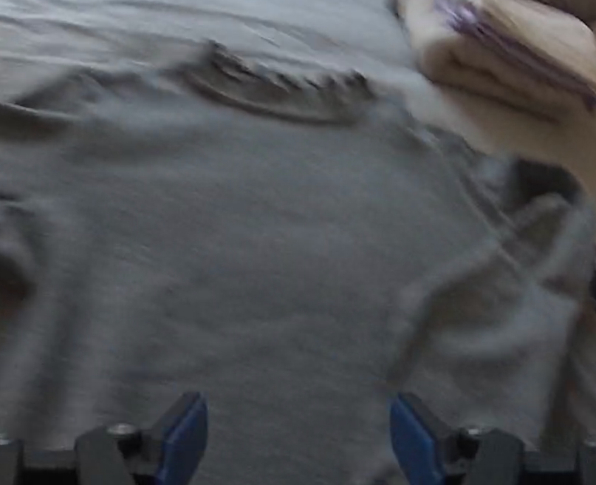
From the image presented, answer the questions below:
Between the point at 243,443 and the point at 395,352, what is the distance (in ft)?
0.299

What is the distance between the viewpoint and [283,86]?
394mm

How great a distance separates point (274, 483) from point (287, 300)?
90mm

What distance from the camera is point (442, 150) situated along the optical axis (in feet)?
1.342

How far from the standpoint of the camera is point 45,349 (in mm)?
196

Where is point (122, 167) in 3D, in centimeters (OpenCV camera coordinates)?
(-9.2, -4.0, 28.1)

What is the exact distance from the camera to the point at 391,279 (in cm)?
29.0

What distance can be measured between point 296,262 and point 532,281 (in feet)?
0.529

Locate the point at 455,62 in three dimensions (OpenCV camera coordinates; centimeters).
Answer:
(15.5, -18.0, 51.5)

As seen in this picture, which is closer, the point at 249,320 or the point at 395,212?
the point at 249,320

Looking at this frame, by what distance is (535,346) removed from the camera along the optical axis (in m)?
0.291

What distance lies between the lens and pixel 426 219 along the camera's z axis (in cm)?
34.0

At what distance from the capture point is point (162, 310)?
9.04 inches

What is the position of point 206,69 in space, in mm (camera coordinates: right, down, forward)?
(-64, -123, 375)

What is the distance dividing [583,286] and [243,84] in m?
0.272

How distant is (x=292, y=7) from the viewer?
1.734ft

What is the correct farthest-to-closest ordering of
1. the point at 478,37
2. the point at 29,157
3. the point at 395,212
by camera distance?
the point at 478,37 → the point at 395,212 → the point at 29,157

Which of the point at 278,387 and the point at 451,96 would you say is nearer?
the point at 278,387

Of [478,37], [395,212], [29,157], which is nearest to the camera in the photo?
[29,157]

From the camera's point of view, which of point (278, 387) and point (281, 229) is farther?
point (281, 229)

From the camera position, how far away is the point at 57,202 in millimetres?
248

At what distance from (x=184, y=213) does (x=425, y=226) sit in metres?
0.149

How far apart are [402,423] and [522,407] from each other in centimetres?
16.0
